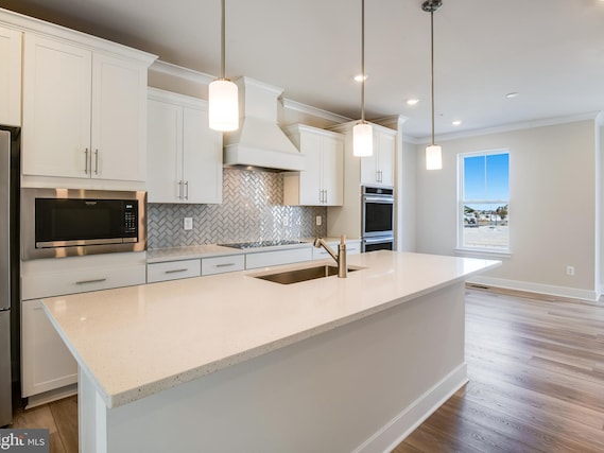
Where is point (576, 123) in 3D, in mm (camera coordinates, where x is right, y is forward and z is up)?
(3863, 4775, 1446)

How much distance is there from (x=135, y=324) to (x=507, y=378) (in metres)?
2.72

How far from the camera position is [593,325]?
3.77 meters

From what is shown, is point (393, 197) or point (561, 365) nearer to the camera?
point (561, 365)

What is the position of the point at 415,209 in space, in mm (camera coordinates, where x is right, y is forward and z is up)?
(2167, 6588, 323)

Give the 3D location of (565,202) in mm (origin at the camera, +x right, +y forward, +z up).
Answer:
(3799, 4910, 352)

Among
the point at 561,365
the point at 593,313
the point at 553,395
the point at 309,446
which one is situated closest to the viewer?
the point at 309,446

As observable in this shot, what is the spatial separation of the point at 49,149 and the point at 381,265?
228 centimetres

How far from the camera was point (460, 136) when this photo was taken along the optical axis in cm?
589

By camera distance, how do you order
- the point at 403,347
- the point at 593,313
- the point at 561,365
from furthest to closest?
the point at 593,313 → the point at 561,365 → the point at 403,347

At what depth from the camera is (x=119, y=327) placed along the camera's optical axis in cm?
118

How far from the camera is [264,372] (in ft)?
4.35

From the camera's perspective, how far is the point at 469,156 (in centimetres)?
595

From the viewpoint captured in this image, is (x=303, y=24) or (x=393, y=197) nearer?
(x=303, y=24)

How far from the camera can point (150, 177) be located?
9.70 ft

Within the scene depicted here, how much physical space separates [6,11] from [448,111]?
176 inches

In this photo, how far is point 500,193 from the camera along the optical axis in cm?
559

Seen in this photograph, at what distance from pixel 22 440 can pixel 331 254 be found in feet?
6.00

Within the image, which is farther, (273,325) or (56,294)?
(56,294)

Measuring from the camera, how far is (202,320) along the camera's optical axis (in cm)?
124

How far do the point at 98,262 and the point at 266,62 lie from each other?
7.03 feet

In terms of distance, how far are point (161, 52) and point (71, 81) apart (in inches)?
34.2

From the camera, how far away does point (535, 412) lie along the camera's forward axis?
220 centimetres
